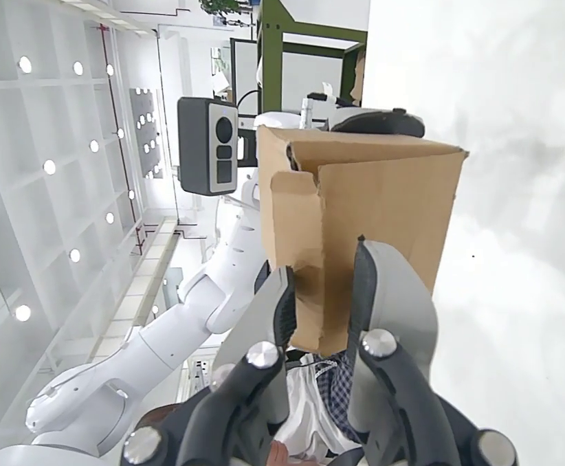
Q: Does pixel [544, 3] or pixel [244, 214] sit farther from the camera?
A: pixel [244, 214]
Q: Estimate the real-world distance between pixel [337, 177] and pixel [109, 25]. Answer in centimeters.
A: about 742.6 cm
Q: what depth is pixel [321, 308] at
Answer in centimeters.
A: about 13.6 cm
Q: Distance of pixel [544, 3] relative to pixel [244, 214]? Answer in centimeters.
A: about 36.2 cm
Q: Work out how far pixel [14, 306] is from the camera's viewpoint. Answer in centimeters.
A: about 416.7 cm
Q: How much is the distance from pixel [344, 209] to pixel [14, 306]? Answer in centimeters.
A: about 526.2 cm
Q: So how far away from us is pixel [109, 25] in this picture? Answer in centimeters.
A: about 602.1 cm
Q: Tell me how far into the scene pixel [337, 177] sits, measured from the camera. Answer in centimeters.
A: about 12.1 cm
